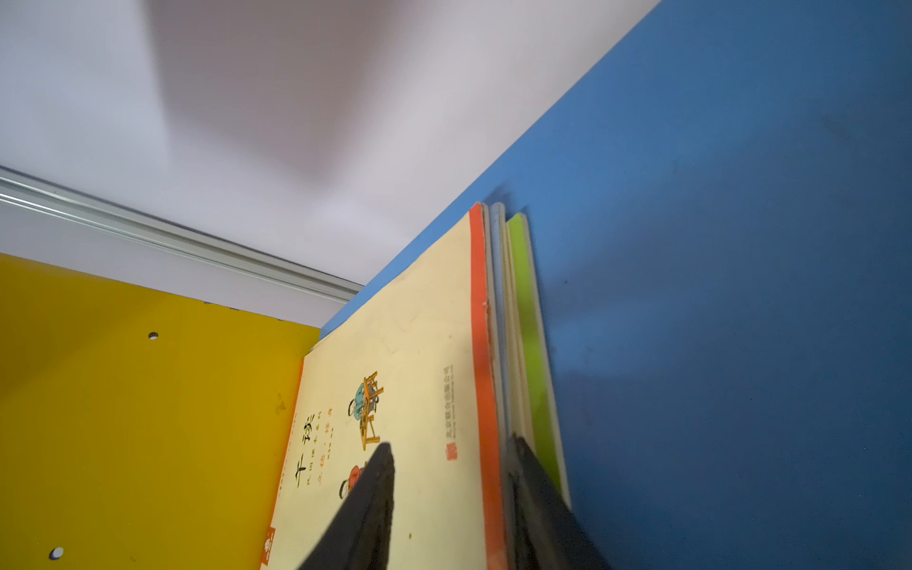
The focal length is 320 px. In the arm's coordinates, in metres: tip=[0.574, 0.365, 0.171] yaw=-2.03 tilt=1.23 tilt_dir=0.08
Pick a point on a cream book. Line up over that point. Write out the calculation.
Cream book: pixel (400, 375)
Spot straight below the gripper: (479, 461)
Gap right in the picture ≈ -0.060 m
Gap up in the picture ≈ 0.035 m
Picture right, in the arm's axes = (cos(yaw), sin(yaw)) = (cos(-2.03), sin(-2.03)) = (-0.443, -0.896)
Picture up, in the arm's axes = (-sin(yaw), cos(yaw)) = (0.896, -0.443)
Move = gap right × picture right + gap up × picture up = -0.060 × (-0.443, -0.896) + 0.035 × (0.896, -0.443) = (0.058, 0.038) m
Goal = tip + move = (0.574, 0.365) + (0.058, 0.038) = (0.632, 0.403) m
Distance to move = √(0.058² + 0.038²) = 0.069 m
Lined up to begin with (within 0.02 m)? 0.069 ≥ 0.02, so no
